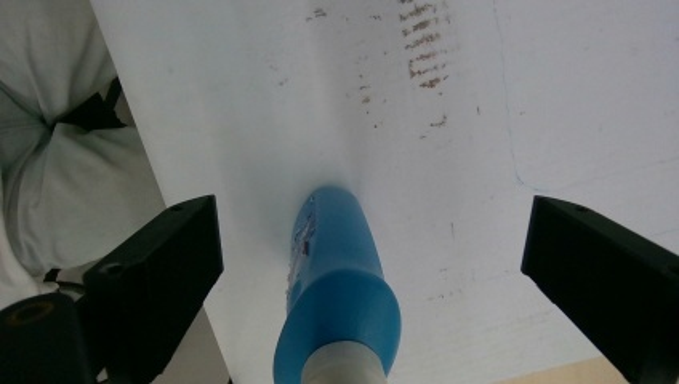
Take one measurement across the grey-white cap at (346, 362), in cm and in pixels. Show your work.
True size ≈ 2.6 cm
Edges: (306, 362), (378, 362)
Size in pixels = 378 − 306 = 72 px
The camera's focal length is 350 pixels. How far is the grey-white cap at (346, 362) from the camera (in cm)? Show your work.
Distance from the camera = focal length × true size / size in pixels = 350 × 2.6 / 72 = 12.6 cm
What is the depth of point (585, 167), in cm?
31.1
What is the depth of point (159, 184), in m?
0.290
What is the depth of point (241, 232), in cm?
30.5
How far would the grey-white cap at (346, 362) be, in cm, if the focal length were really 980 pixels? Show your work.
Distance from the camera = focal length × true size / size in pixels = 980 × 2.6 / 72 = 35.4 cm
